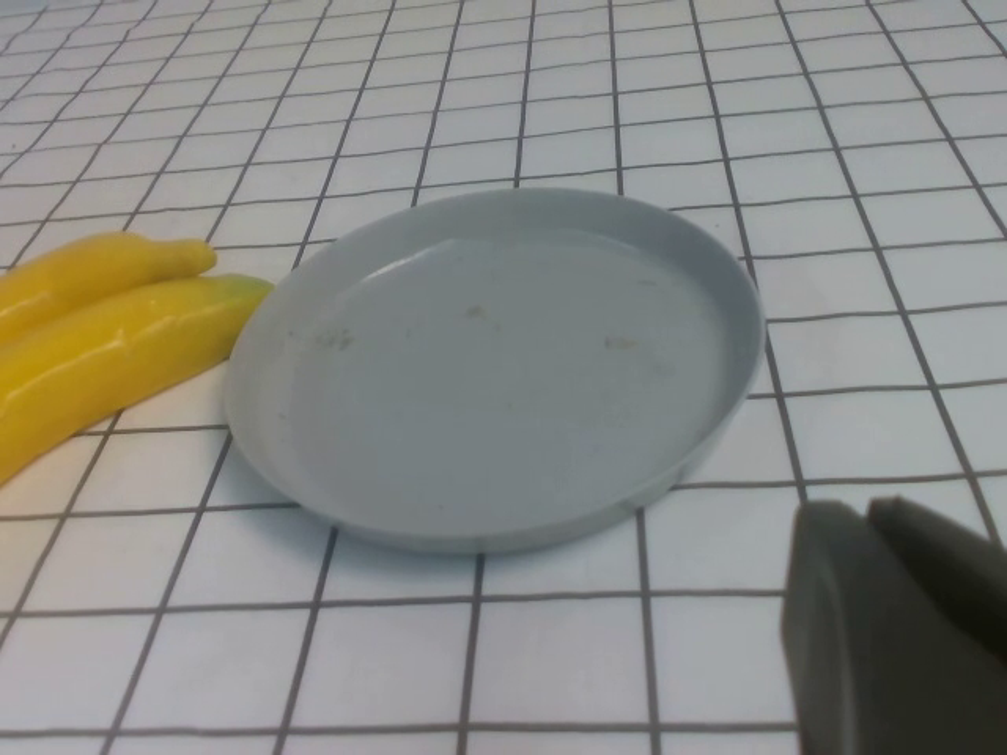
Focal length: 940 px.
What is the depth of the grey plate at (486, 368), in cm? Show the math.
Actual size ≈ 18.3 cm
Edges: (225, 402), (763, 342)
Apparent size = √((763 − 225)² + (402 − 342)²) = 541 px
Depth = focal length × actual size ÷ apparent size = 940 × 18.3 ÷ 541 = 31.8 cm
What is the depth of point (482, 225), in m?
0.399
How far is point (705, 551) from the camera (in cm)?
27.4
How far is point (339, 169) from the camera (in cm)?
46.5
